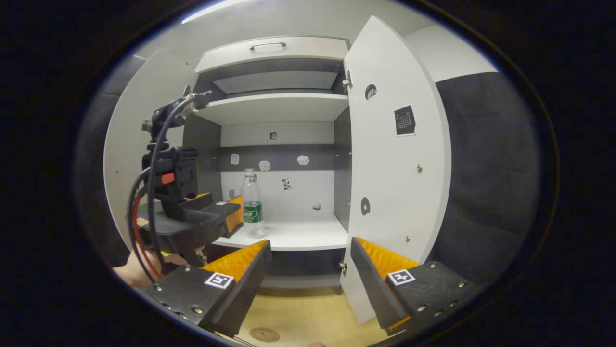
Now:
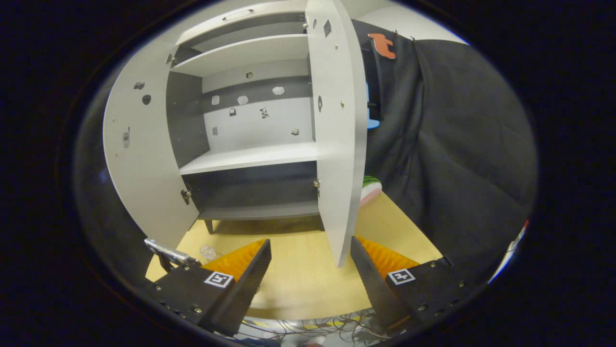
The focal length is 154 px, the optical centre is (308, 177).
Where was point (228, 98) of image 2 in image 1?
[249, 159]
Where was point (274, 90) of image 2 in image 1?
[299, 159]
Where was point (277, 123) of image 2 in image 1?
[299, 196]
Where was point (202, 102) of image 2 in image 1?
[220, 158]
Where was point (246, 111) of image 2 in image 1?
[267, 179]
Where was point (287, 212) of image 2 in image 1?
[304, 287]
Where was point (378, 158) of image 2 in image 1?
hidden
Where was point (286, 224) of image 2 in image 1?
[300, 294]
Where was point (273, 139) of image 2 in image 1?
[293, 212]
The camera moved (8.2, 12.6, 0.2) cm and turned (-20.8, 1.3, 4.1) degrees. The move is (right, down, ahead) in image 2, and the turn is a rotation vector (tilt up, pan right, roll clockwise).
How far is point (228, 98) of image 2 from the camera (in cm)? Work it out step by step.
In image 1: (249, 159)
Lens distortion: too large to triangulate
Depth by eye ≈ 52.9 cm
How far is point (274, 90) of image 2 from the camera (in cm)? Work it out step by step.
In image 1: (299, 159)
Lens distortion: too large to triangulate
Depth by eye ≈ 55.0 cm
